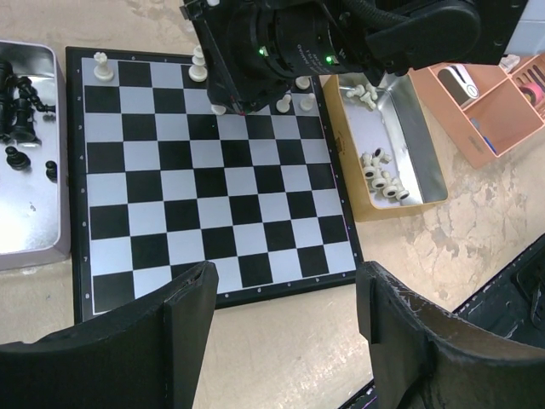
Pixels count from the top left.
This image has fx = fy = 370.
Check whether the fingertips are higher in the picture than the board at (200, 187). no
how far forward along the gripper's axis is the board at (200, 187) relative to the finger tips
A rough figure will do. 18 centimeters
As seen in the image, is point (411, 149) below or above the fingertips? above
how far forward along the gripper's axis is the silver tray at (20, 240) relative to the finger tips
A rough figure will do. 11 centimeters
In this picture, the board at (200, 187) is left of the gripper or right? left
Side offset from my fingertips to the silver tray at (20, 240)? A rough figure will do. left by 24 centimeters
